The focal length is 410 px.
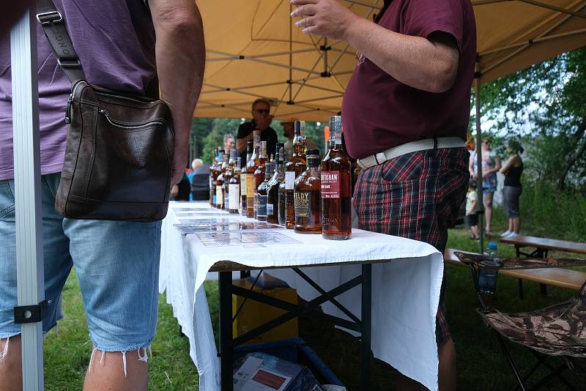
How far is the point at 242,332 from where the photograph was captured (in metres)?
2.31

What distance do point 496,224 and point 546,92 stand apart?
10.5 feet

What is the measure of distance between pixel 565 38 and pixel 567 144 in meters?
5.87

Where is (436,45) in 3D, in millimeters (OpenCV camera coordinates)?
(436, -454, 1248)

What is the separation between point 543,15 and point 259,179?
11.3ft

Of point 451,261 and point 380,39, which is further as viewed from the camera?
point 451,261

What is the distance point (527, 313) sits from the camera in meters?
1.86

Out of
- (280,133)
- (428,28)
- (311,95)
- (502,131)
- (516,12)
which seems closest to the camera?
(428,28)

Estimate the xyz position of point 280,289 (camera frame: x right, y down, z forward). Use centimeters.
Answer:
(-7, 53, 230)

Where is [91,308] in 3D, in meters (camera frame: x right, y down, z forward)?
(-0.46, 0.26, 0.94)

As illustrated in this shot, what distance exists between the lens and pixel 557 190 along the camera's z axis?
8.83 meters

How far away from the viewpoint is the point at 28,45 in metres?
0.74

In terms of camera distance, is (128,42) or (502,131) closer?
(128,42)

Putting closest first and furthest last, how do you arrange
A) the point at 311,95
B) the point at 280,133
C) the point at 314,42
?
the point at 314,42, the point at 311,95, the point at 280,133

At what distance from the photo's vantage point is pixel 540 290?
160 inches

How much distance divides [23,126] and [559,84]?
10.7 m

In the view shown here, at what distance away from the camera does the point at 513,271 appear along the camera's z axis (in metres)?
2.59

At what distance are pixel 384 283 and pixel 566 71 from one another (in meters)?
9.76

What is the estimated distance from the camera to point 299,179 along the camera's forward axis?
1.39 meters

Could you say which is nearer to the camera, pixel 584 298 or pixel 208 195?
pixel 584 298

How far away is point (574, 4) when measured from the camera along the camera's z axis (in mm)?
3584

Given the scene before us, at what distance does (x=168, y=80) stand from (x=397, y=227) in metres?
0.87

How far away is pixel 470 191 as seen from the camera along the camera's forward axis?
9.21 metres
